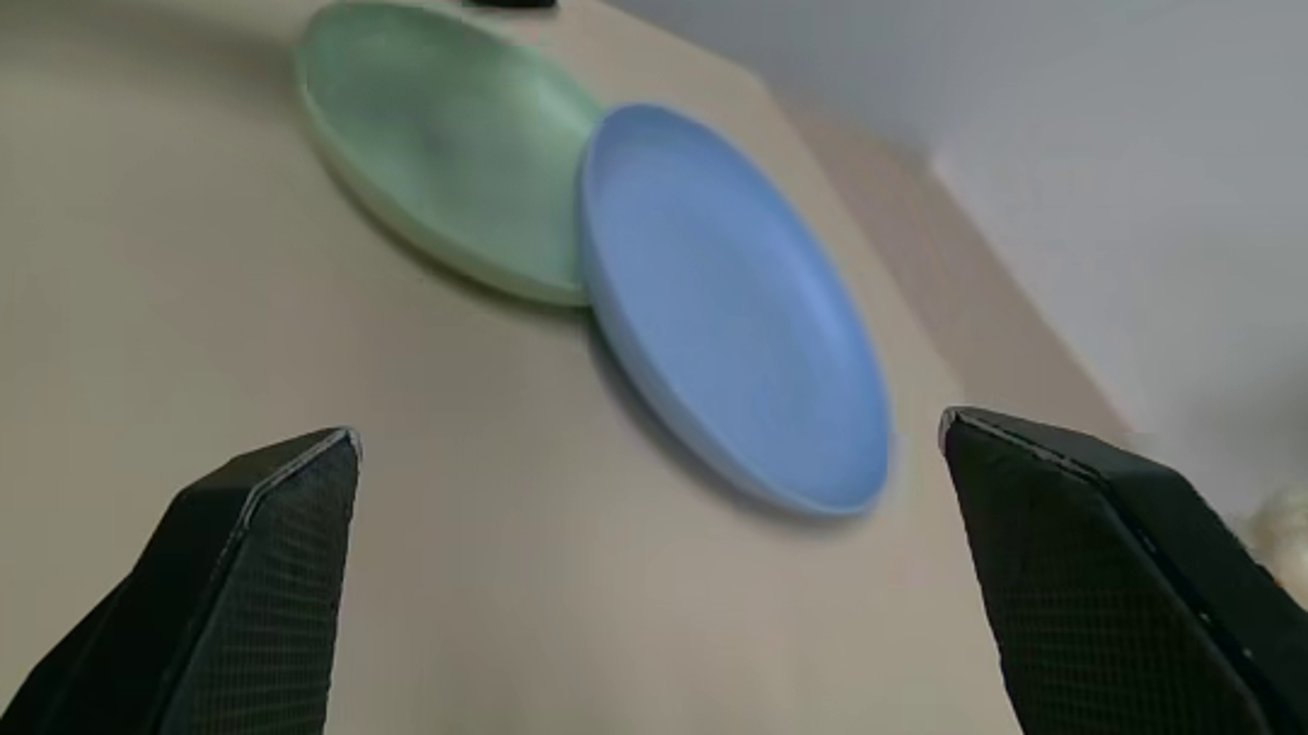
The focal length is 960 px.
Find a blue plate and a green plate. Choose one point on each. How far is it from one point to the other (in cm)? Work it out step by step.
Blue plate: at (731, 320), depth ≈ 43.1 cm
Green plate: at (450, 126), depth ≈ 42.0 cm
Difference in the image plane ≈ 15.1 cm
Depth difference = 43.1 - 42.0 = 1.1 cm
Total distance = √(difference in the image plane² + depth difference²) = √(15.1² + 1.1²) = 15.1 cm
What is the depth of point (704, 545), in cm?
33.2
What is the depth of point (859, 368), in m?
0.45
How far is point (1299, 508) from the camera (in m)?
0.49
